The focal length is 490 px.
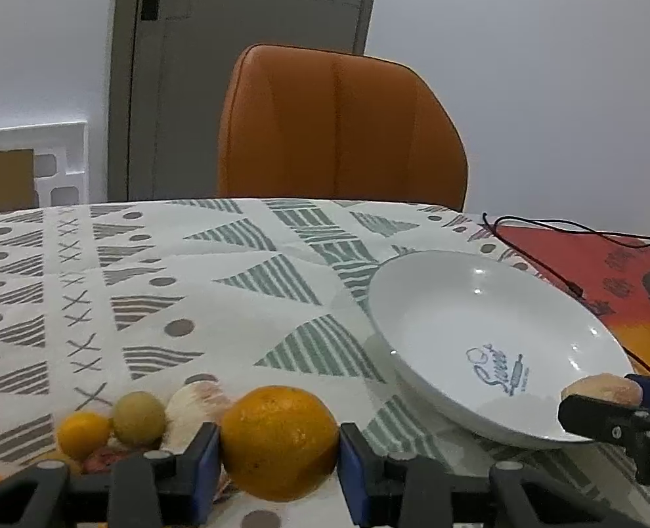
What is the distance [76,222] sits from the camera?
0.405 m

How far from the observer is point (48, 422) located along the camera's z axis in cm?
20.5

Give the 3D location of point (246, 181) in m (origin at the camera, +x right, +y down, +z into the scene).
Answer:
(-0.108, -0.116, 0.670)

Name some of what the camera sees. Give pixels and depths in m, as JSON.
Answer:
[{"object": "white plate", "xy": [444, 307], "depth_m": 0.368}, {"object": "orange chair", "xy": [340, 129], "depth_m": 0.818}, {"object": "green fruit", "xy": [137, 418], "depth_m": 0.211}, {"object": "grey door", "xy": [247, 12], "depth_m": 1.479}]

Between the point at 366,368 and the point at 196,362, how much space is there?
104mm

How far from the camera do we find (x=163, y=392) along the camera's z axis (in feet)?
0.807

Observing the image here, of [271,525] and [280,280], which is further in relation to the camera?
[280,280]

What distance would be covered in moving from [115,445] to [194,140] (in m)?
1.550

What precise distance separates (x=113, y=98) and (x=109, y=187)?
0.315 metres

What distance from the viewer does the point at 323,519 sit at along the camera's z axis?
0.660ft

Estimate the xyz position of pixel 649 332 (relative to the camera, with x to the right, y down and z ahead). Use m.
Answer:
(0.365, 0.065, 0.454)

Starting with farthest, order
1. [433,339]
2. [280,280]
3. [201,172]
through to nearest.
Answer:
[201,172]
[280,280]
[433,339]

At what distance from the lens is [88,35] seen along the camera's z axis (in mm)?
1306

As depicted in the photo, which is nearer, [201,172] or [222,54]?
[222,54]

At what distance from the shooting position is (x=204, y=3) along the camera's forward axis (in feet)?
4.619

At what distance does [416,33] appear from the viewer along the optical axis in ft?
4.667

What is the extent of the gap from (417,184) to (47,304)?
0.699 meters

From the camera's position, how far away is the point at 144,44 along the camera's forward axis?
139.6 centimetres
